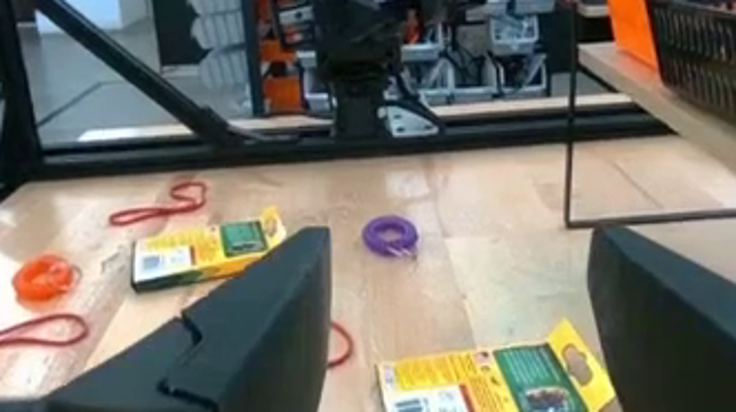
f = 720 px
I need to know whether the box @ (482, 404) is less than 24 inches from the hand's fingertips.
[1] No [2] Yes
Answer: 2
